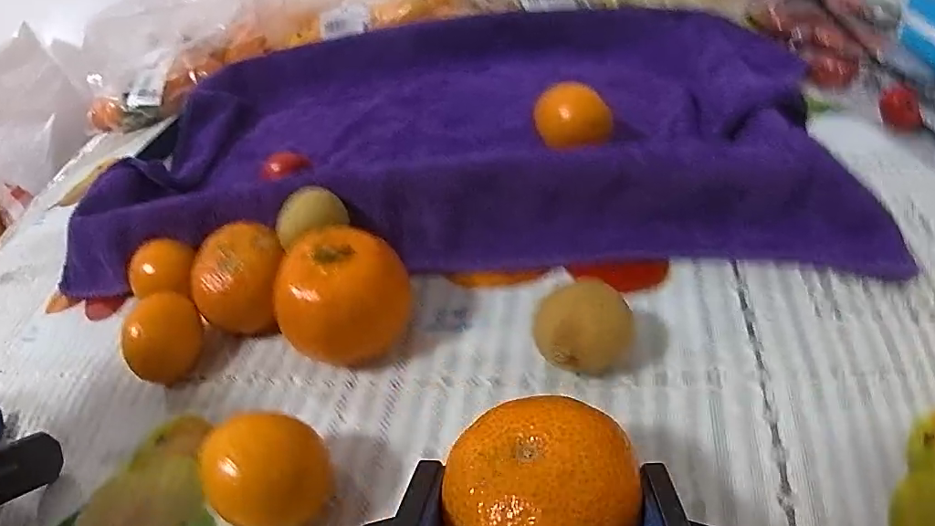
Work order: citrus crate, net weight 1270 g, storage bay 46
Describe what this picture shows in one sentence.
A gripper holds an orange citrus fruit above a white patterned surface where more orange fruits, two brownish round fruits and a purple towel are laid out, with bagged produce behind.

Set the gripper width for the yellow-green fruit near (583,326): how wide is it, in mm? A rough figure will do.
29

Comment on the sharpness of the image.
The image is somewhat soft and blurry, especially in the background.

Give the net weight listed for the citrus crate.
1270 g

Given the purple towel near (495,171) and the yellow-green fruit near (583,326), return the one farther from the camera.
purple towel

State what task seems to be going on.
Picking up and moving fruit

